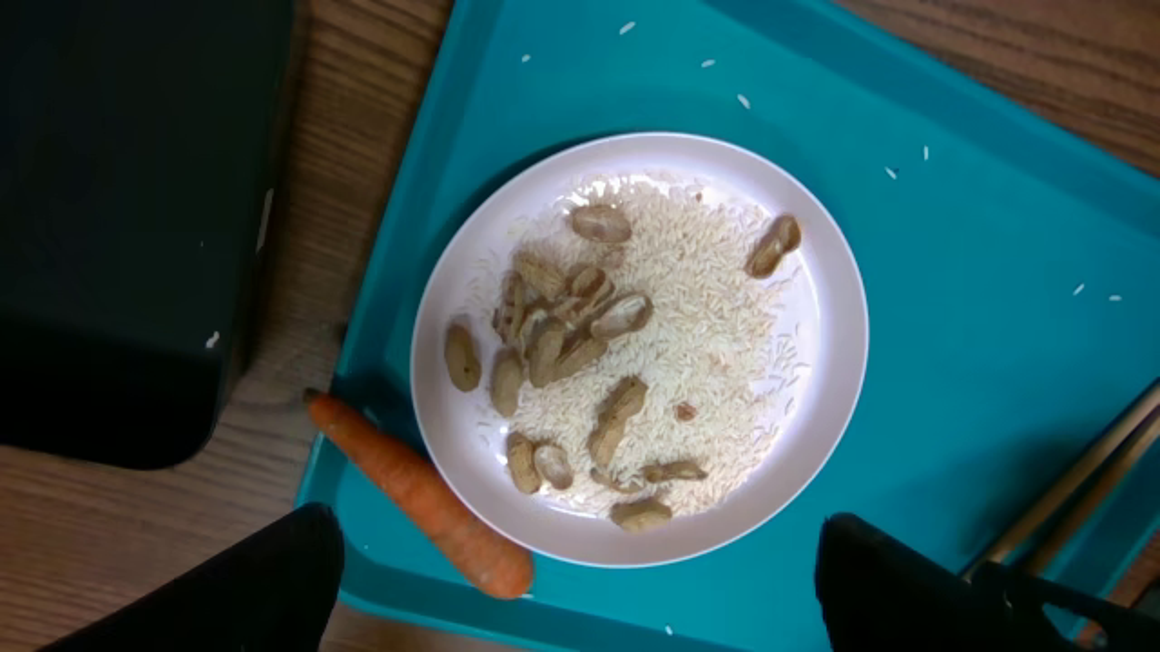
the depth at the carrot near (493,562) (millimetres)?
246 millimetres
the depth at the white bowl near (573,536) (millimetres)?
263 millimetres
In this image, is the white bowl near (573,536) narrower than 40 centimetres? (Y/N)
Y
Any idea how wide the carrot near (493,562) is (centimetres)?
2.0 centimetres
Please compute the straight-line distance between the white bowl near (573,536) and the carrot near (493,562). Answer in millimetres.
38 millimetres
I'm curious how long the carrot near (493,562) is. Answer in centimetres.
12.4 centimetres
